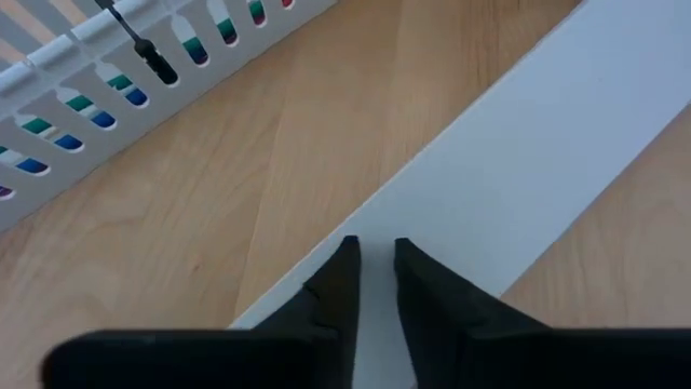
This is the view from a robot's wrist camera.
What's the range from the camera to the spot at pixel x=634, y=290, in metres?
Approximately 0.106m.
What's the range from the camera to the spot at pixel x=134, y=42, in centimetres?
It's about 13.2cm away.
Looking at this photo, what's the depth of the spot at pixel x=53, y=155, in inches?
Looks like 5.3in.
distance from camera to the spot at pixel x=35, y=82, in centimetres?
It's about 12.2cm away.
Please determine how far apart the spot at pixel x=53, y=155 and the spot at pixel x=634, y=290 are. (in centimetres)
20.9cm
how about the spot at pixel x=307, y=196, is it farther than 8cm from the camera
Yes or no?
Yes
